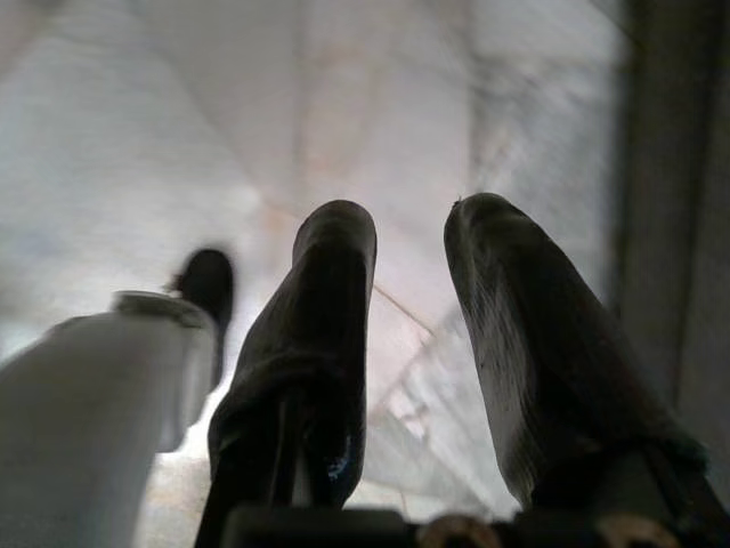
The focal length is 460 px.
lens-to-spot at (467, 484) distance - 0.71 m.
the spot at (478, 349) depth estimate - 0.08 m.
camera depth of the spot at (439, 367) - 0.66 m.
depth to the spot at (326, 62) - 0.56 m.
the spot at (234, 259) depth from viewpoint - 0.59 m.
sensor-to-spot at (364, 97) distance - 0.58 m.
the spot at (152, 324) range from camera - 0.25 m.
